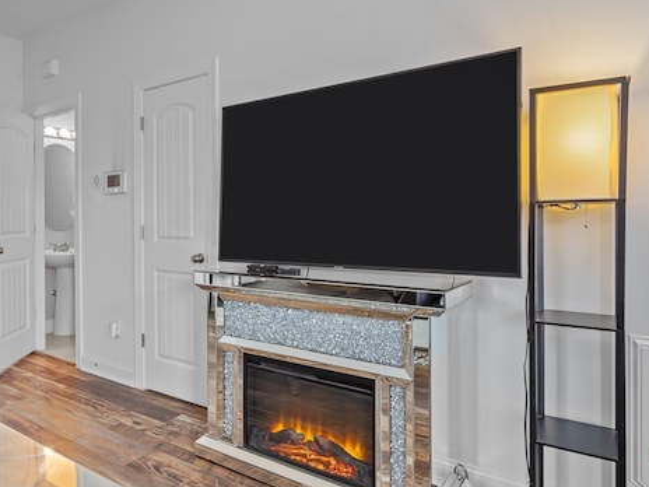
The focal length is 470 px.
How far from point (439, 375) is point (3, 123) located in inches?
147

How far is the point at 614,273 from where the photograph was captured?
1821mm

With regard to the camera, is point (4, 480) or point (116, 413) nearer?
point (4, 480)

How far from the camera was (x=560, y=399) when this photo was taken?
1950 mm

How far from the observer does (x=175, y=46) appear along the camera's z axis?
2.95 m

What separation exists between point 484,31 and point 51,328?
192 inches

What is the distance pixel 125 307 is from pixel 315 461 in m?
1.90

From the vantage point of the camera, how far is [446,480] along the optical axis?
2.05 m

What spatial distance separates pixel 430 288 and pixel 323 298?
1.46 ft

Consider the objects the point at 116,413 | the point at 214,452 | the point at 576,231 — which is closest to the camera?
the point at 576,231

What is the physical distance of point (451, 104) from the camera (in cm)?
185

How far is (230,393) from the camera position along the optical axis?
2.33 metres

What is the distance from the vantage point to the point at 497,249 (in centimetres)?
176

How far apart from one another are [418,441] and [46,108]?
3815mm

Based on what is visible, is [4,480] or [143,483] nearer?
[4,480]

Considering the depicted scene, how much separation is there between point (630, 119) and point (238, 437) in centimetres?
212

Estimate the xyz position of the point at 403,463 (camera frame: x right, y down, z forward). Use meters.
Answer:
(0.30, 0.85, 1.87)

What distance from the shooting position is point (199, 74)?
2829mm

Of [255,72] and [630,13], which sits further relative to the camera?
[255,72]

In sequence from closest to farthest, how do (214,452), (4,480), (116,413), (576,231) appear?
(4,480) < (576,231) < (214,452) < (116,413)

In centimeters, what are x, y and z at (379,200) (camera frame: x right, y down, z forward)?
(23, -18, 200)

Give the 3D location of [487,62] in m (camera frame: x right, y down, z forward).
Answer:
(0.59, -0.67, 1.76)

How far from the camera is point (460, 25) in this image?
2.07 meters
